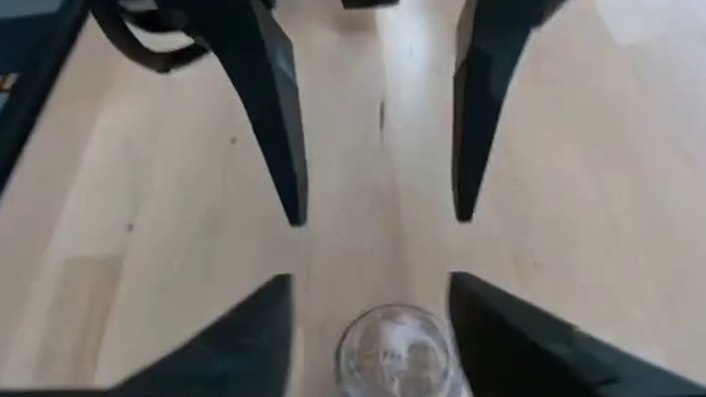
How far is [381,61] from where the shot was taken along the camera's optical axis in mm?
298

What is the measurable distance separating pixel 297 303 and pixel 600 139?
0.177 m

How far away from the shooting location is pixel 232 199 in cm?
24.2

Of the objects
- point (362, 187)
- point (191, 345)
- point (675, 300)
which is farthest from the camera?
point (362, 187)

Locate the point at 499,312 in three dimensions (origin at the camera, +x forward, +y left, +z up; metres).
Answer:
(0.081, -0.026, -0.020)

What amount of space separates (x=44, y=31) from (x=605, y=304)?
0.424 meters

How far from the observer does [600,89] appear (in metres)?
0.267

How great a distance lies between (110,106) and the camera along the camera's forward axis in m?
0.298

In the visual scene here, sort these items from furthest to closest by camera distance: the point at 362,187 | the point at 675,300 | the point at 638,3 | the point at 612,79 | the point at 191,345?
1. the point at 638,3
2. the point at 612,79
3. the point at 362,187
4. the point at 675,300
5. the point at 191,345

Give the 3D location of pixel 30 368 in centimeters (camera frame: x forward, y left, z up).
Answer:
(19.5, 14.8, -7.7)

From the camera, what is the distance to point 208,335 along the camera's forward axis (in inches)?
2.76

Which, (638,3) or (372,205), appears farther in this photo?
(638,3)

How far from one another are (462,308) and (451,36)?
0.250m

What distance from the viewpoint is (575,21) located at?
304 millimetres

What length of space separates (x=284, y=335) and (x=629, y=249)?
18.2cm

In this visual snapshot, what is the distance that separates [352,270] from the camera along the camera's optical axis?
0.694 feet

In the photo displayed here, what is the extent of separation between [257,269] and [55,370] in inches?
3.97

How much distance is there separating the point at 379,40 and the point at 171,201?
0.172 meters

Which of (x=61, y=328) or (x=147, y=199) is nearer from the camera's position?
(x=61, y=328)

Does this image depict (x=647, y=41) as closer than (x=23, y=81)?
Yes

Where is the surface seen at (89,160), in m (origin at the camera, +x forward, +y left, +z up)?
(0.270, 0.161, 0.023)

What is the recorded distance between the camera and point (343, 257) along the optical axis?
0.216 metres

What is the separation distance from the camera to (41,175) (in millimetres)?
266
